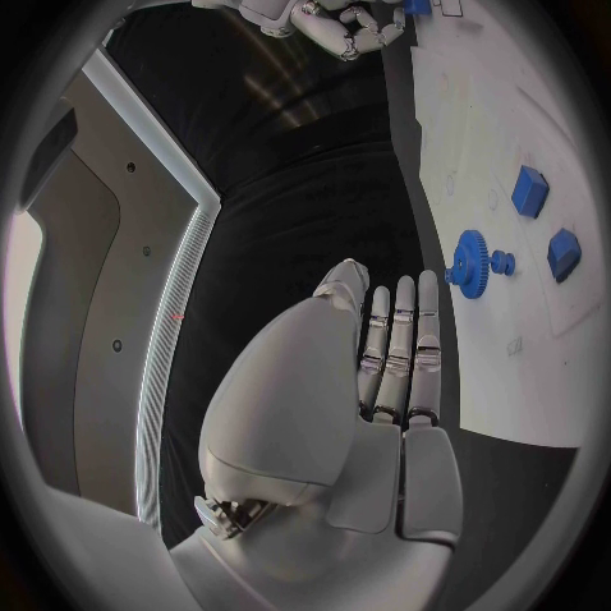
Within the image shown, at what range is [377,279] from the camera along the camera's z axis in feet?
2.248

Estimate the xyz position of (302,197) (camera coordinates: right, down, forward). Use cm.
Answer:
(-2.2, -55.8, 103.8)

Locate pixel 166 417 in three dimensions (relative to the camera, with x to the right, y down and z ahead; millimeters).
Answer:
(-1201, 775, 1097)

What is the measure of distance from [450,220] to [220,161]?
179.5cm

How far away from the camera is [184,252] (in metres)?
1.324

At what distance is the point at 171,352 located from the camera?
1210 millimetres

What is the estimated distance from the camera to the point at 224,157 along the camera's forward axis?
1.263 metres

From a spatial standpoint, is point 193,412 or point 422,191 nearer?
point 422,191

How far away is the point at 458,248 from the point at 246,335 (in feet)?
3.147

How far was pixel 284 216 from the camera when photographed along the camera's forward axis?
3.486 ft

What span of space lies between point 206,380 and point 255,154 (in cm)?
144.9

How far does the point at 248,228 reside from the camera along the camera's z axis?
1.224 m

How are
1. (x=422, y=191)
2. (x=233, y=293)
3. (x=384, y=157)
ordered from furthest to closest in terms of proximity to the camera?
(x=233, y=293) > (x=384, y=157) > (x=422, y=191)

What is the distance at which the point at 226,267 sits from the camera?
3.987ft

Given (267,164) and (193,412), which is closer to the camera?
(193,412)

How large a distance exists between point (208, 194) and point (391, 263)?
5.914 ft

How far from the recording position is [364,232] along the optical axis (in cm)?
76.9

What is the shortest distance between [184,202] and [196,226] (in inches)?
8.80

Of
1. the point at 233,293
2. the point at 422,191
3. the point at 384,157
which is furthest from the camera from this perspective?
the point at 233,293

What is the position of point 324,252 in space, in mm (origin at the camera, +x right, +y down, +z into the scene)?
(92, -212, 844)

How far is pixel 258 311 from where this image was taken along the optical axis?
94.3 cm

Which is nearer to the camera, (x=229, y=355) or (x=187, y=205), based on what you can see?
(x=229, y=355)

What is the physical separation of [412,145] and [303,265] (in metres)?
0.667
